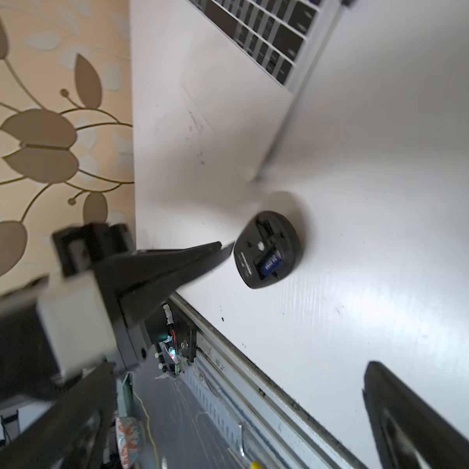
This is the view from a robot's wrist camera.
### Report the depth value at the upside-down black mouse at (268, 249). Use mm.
222 millimeters

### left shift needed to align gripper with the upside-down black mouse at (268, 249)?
no

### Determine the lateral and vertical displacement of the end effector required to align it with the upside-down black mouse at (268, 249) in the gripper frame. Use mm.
29 millimeters to the right; 23 millimeters down

